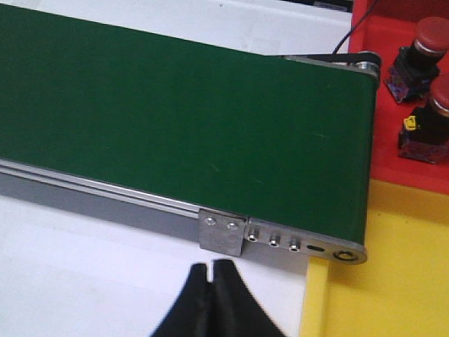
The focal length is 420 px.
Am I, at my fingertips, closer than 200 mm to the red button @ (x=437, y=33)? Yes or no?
no

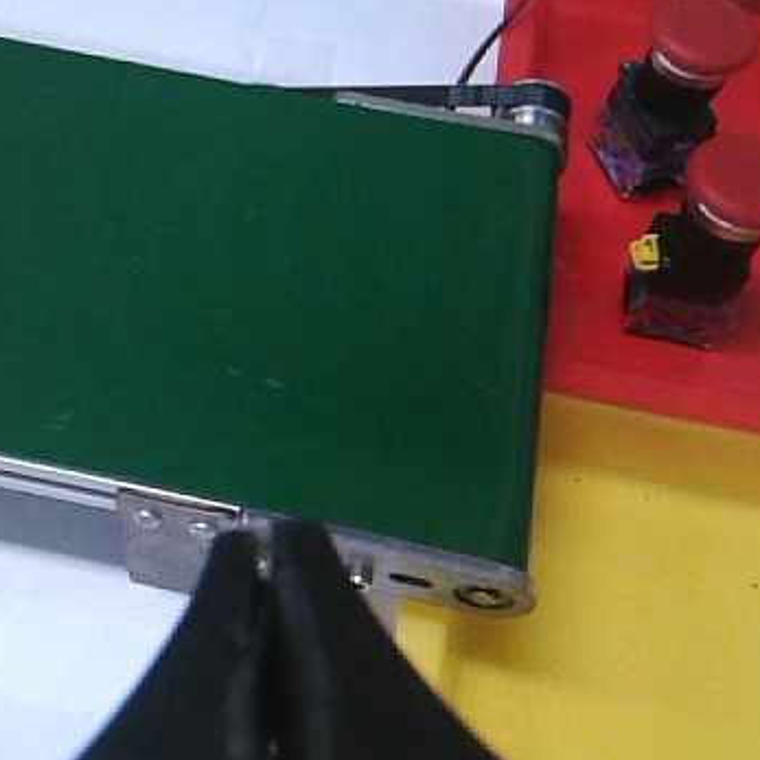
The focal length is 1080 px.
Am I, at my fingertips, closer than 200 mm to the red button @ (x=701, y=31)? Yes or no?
no

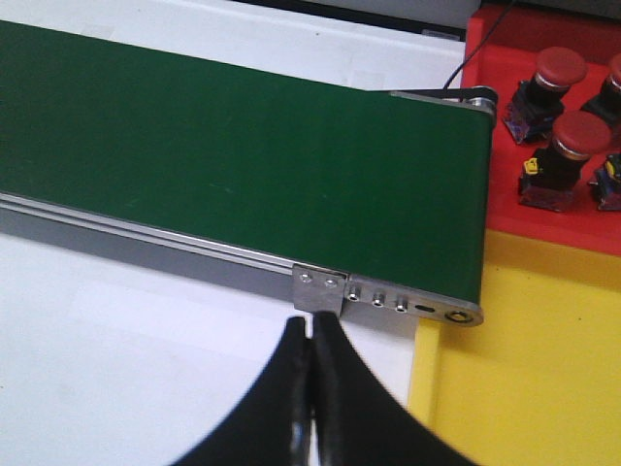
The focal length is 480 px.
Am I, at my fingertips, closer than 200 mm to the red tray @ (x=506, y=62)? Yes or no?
no

